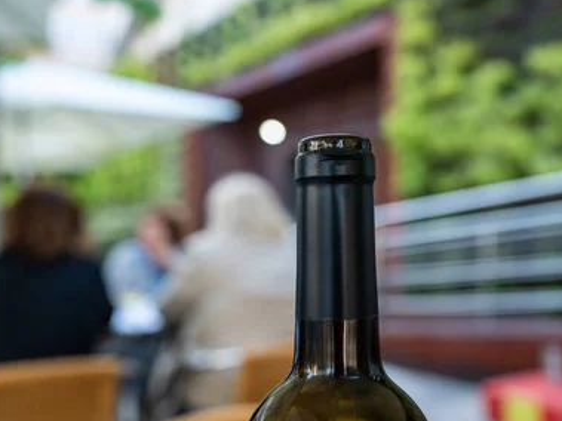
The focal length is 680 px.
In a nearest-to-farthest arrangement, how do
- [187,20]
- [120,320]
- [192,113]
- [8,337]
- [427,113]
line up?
[8,337] < [120,320] < [192,113] < [427,113] < [187,20]

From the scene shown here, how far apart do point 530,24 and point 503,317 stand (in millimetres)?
2596

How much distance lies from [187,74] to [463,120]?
207 inches

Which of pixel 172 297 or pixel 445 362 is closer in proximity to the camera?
pixel 172 297

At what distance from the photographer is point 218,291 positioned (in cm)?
278

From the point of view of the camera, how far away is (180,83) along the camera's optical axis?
10.7 metres

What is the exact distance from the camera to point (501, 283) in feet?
18.4

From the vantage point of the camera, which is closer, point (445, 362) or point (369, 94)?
point (445, 362)

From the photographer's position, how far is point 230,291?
2742 millimetres

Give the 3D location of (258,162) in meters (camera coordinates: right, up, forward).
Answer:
(-0.31, 0.67, 9.50)

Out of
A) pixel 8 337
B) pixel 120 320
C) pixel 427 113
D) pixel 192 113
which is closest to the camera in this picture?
pixel 8 337

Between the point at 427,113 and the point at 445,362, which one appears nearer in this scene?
the point at 445,362

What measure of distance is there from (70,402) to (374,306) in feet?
6.17

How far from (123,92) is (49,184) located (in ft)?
6.05

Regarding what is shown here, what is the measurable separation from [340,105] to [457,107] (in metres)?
1.88

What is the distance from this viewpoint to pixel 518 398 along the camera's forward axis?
3.80 metres

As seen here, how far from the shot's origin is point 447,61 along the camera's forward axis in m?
6.57

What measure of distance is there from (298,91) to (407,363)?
4.12 meters

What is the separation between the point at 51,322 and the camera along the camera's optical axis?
276 cm

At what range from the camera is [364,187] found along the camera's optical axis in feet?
1.37

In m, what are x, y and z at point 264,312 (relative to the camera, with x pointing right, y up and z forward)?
(-0.07, -0.41, 2.76)

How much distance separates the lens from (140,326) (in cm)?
338

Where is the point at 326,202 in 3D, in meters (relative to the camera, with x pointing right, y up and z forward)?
(0.03, 0.00, 0.41)
